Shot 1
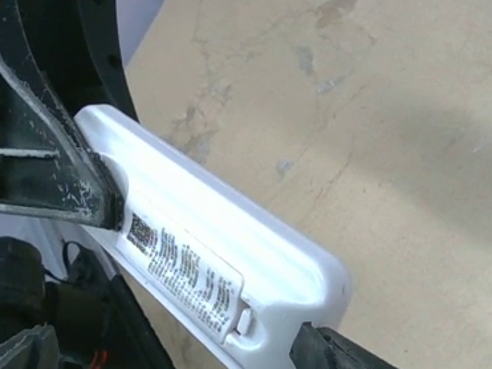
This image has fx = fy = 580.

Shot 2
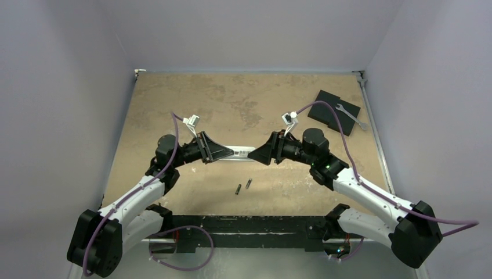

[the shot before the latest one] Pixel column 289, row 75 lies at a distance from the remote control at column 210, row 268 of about 343 millimetres.
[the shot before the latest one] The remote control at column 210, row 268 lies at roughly 167 millimetres from the camera.
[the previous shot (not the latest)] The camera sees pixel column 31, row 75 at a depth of 213 millimetres.
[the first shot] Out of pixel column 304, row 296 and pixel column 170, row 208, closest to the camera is pixel column 304, row 296.
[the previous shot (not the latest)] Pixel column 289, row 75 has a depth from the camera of 487 millimetres.
